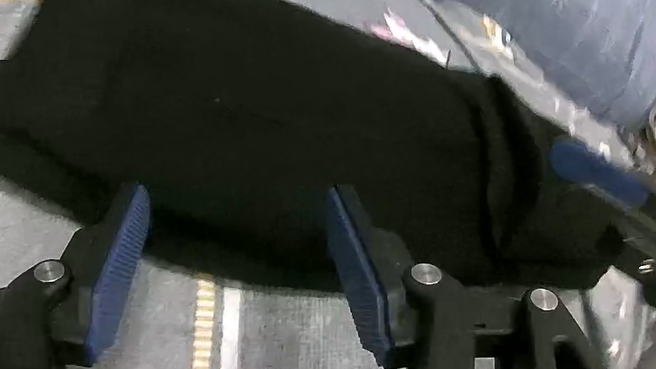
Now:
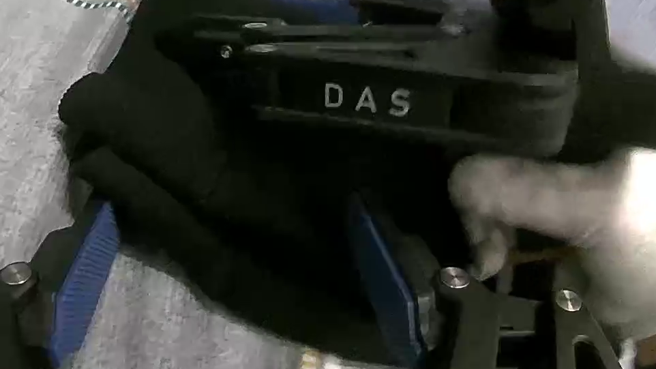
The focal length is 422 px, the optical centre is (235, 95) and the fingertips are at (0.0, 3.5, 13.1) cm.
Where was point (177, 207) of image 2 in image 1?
[69, 177]
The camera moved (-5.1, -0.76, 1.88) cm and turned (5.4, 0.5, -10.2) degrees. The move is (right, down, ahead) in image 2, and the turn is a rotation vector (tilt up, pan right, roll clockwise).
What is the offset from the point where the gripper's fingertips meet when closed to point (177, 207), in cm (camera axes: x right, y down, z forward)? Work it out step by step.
Match in image 1: (69, 177)
Lens distortion: too large to triangulate
Depth by eye ≈ 11.2 cm
Right of the camera = (x - centre x) × depth / focal length = (177 - 235) × 11.2 / 422 = -1.5 cm
Down from the camera = (y - centre y) × depth / focal length = (207 - 95) × 11.2 / 422 = 3.0 cm
From the fingertips = (right, down, depth) - fingertips = (-1.5, 3.0, 11.2) - (0.0, 3.5, 13.1) = (-1.5, -0.5, -1.9) cm
If I closed now, would that point be between the fingertips? yes
